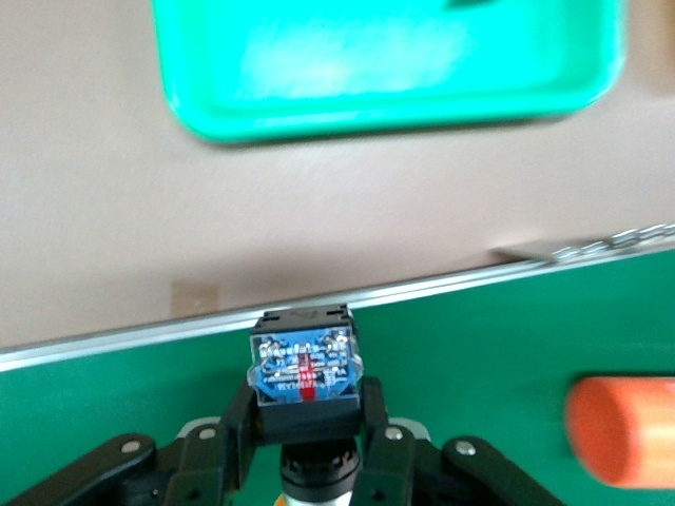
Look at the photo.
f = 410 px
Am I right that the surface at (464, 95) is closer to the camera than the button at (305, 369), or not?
No
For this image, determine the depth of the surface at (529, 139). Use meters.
0.253 meters
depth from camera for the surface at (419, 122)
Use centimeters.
22.7 centimeters
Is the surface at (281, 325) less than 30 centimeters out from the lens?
Yes
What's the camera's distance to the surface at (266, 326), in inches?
5.6 inches
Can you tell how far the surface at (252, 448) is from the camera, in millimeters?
141 millimeters
